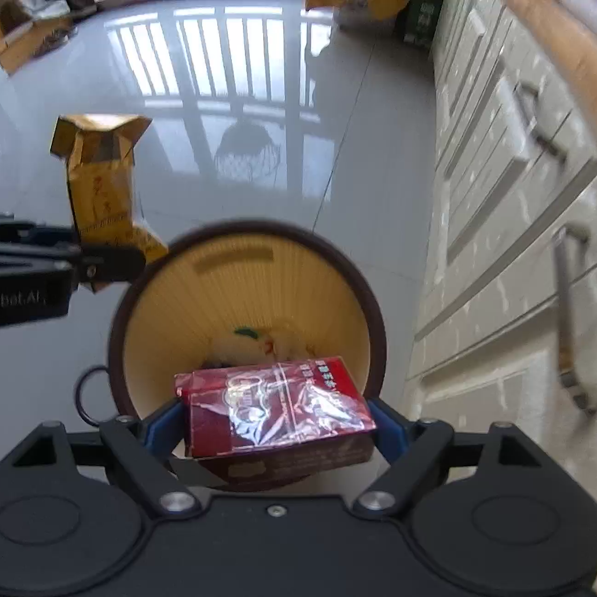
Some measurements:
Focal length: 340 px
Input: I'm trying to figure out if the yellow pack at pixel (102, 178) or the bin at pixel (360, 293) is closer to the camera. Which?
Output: the yellow pack
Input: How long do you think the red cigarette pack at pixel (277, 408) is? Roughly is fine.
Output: around 66 millimetres
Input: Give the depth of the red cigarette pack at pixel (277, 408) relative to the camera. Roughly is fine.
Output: around 123 millimetres
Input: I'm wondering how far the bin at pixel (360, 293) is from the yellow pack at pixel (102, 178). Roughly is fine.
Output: around 220 millimetres
